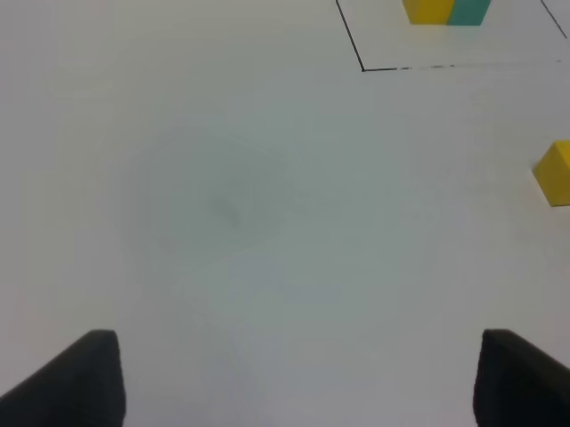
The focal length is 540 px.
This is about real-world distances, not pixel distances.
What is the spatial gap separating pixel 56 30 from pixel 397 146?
325 millimetres

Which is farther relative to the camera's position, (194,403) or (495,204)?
(495,204)

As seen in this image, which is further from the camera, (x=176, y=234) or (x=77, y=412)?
(x=176, y=234)

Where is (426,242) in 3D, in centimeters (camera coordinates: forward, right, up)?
(41.1, 10.3, -1.9)

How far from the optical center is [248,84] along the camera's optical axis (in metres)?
0.484

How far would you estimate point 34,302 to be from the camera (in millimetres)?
351

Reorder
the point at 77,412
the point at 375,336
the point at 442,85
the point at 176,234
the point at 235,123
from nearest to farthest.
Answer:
the point at 77,412
the point at 375,336
the point at 176,234
the point at 235,123
the point at 442,85

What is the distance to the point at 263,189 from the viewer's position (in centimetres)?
42.2

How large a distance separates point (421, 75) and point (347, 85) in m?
0.075

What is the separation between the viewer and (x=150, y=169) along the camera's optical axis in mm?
421

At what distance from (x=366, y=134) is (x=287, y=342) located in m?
0.201

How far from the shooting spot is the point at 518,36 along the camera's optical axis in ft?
1.842

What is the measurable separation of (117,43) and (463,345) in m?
0.390

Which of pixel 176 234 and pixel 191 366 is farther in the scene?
pixel 176 234

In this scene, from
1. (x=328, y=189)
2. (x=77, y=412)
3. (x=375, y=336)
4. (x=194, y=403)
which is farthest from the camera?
(x=328, y=189)

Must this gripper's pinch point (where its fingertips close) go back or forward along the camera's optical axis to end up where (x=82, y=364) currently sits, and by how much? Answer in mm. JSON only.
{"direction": "back", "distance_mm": 23}

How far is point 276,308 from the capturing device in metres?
0.368

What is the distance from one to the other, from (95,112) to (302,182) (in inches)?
7.10

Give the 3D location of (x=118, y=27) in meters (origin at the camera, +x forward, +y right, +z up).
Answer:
(0.508, -0.159, 0.177)

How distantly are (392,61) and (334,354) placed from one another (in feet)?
0.981

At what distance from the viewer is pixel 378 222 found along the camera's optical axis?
0.416m

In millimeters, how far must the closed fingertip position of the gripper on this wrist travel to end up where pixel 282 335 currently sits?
239

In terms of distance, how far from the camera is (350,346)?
35.9cm

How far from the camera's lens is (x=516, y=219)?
43.2 centimetres

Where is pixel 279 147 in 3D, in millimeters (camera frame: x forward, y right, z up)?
(448, -9, 58)

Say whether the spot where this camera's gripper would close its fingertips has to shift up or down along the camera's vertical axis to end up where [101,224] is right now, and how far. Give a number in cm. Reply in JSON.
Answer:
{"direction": "up", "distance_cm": 2.5}

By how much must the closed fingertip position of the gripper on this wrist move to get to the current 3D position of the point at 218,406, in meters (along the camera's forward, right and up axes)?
(0.205, -0.047, -0.085)
